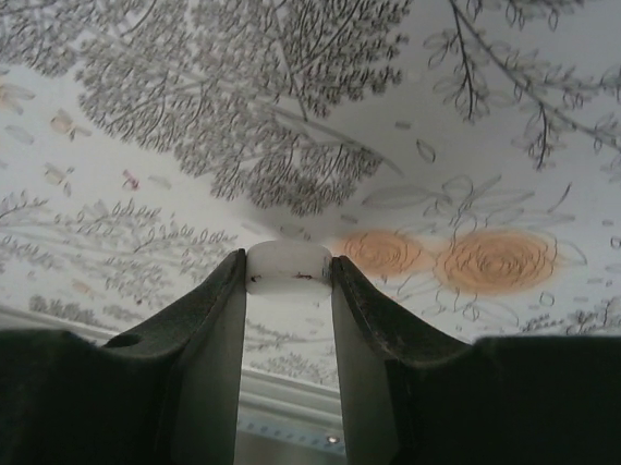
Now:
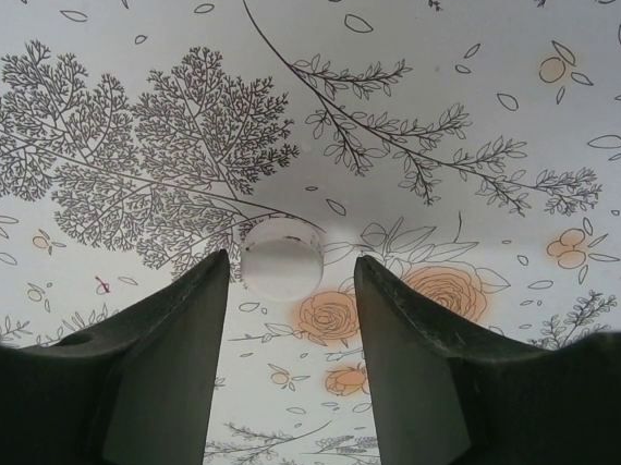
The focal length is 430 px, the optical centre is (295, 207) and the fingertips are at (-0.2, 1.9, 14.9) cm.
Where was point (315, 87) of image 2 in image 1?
out of view
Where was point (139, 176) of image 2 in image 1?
[189, 72]
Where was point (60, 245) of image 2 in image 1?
[84, 132]
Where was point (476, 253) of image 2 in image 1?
[567, 227]
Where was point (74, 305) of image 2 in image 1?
[98, 194]
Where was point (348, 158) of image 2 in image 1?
[462, 99]
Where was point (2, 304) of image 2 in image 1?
[17, 179]
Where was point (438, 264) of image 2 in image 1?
[518, 229]
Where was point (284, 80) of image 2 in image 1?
out of view
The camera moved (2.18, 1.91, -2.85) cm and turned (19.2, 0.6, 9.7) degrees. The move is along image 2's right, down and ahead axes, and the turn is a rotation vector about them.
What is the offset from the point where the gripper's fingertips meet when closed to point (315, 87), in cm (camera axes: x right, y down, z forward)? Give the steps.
Same point in image 1: out of view, so can't triangulate
Estimated depth ≈ 13.0 cm
Right of the camera = (x − centre x) × depth / focal length = (315 − 295) × 13.0 / 430 = 0.6 cm
Down from the camera = (y − centre y) × depth / focal length = (87 − 207) × 13.0 / 430 = -3.6 cm
Offset = (right, down, depth) − fingertips = (0.6, -3.6, 13.0) − (-0.2, 1.9, 14.9) = (0.8, -5.5, -1.9) cm
Between the fingers? no
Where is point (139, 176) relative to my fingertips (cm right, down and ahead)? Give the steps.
Same point in image 1: (189, 72)
Lens distortion: small
With the camera's turn undone = (189, 72) rotated by (-19.2, -0.6, -9.7) degrees = (180, 239)
Shift in y = 239 − 176 = 63 px
Pixels from centre = 239 − 207 = 32 px
Depth = (focal length × move down − pixels from centre × move ahead) / shift = (430 × 1.91 − 32 × (-2.85)) / 63 = (821.3 − (-91.2)) / 63 = 912.5 / 63 = 14.5 cm
Right of the camera = (x − centre x) × depth / focal length = (139 − 295) × 14.5 / 430 = -5.3 cm
Down from the camera = (y − centre y) × depth / focal length = (176 − 207) × 14.5 / 430 = -1.0 cm
Offset = (right, down, depth) − fingertips = (-5.3, -1.0, 14.5) − (-0.2, 1.9, 14.9) = (-5.1, -2.9, -0.4) cm
Between the fingers? no
